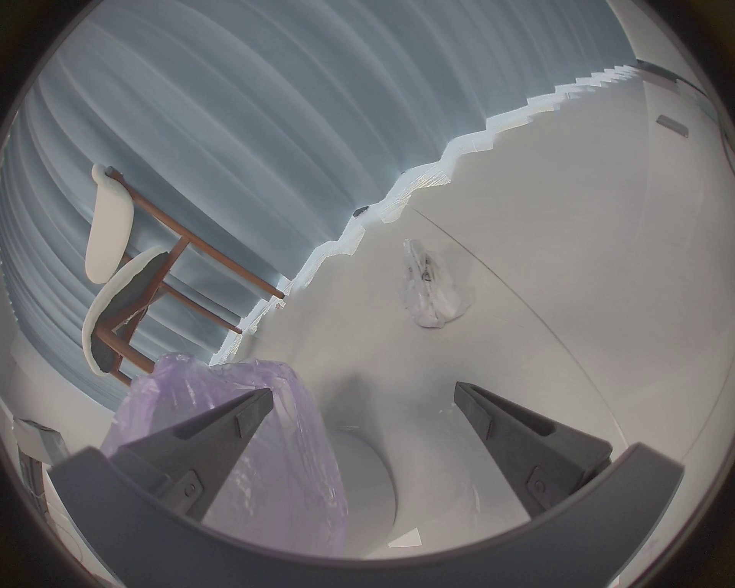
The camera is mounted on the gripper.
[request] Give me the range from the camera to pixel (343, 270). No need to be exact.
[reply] 0.50 m or so.
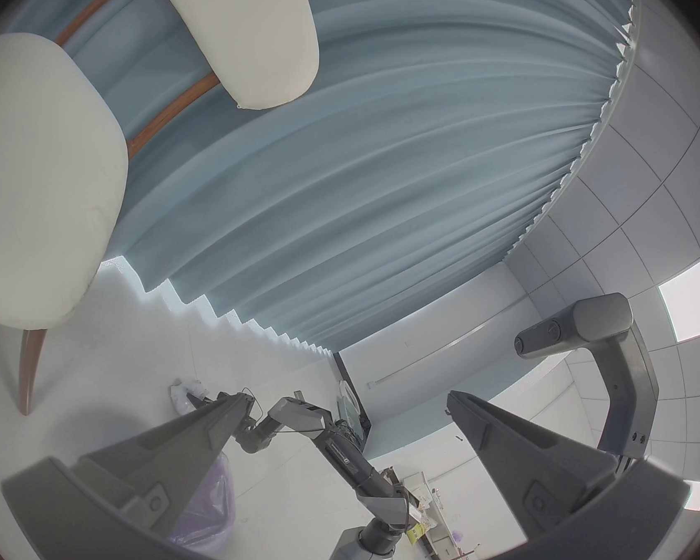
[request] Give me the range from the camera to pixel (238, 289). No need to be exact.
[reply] 0.86 m or so.
